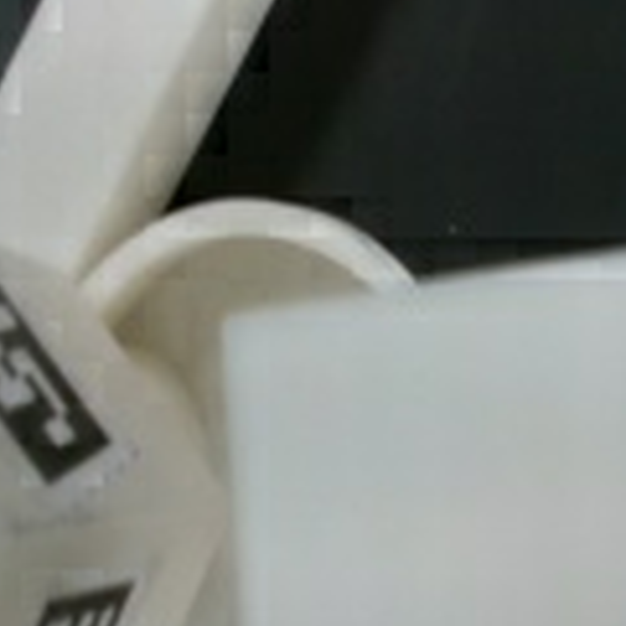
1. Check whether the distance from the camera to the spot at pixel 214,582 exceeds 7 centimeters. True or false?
true
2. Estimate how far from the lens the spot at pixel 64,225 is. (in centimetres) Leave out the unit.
14.4
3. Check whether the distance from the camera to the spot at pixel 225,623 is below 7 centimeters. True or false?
false
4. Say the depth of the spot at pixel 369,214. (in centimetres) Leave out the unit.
16.7
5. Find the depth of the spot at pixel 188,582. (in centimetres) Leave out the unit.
14.6
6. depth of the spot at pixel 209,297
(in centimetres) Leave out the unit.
15.8
